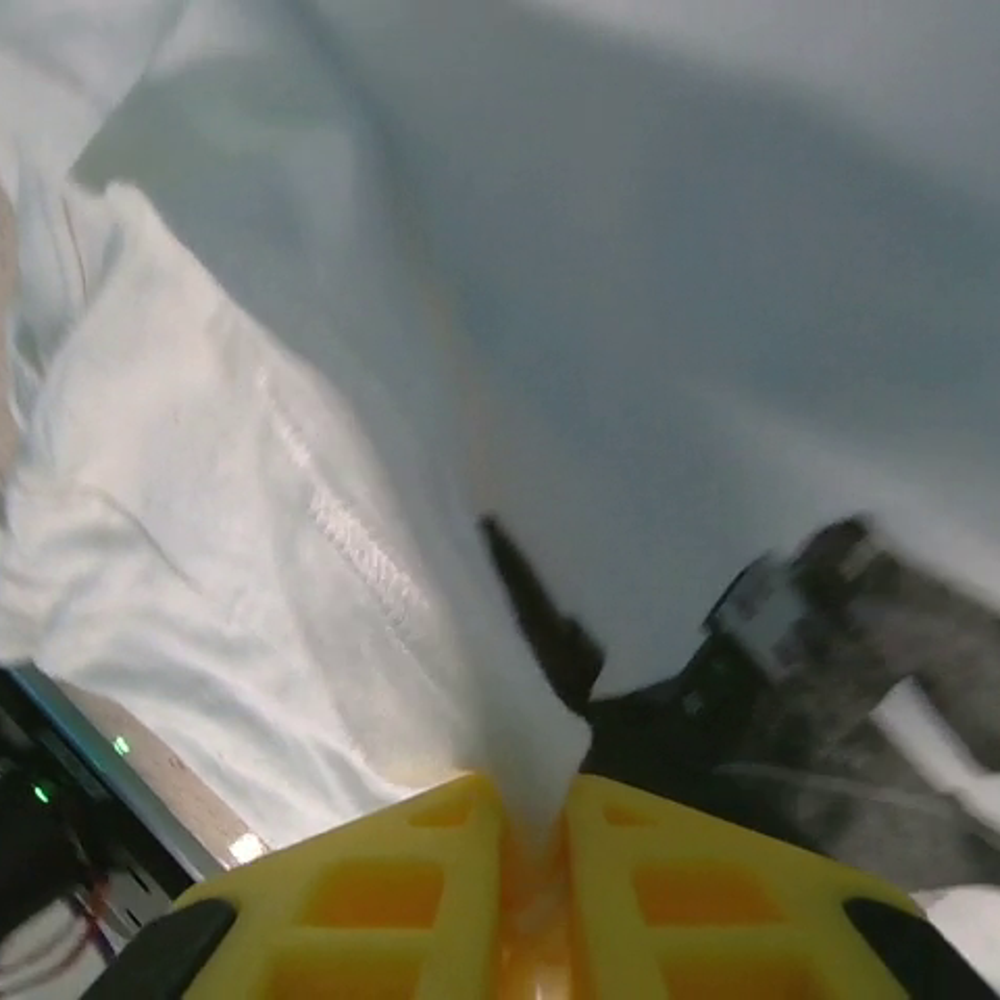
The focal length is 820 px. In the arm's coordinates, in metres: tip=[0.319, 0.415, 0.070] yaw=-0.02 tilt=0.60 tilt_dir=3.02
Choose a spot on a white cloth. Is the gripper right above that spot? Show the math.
White cloth: at (794, 265)
Where the gripper would land: (720, 606)
Gap right in the picture ~ 0.007 m
Gap up in the picture ~ 0.055 m
Picture right, in the arm's axes = (cos(yaw), sin(yaw)) = (cos(-0.02), sin(-0.02)) = (1.000, -0.020)
Picture up, in the arm's axes = (-sin(yaw), cos(yaw)) = (0.020, 1.000)
Move = gap right * picture right + gap up * picture up = 0.007 * (1.000, -0.020) + 0.055 * (0.020, 1.000) = (0.008, 0.055) m
Goal = tip + move = (0.319, 0.415) + (0.008, 0.055) = (0.327, 0.470) m
Distance to move = sqrt(0.008**2 + 0.055**2) = 0.056 m
Lined up (within 0.02 m)? 0.056 >= 0.02, so no
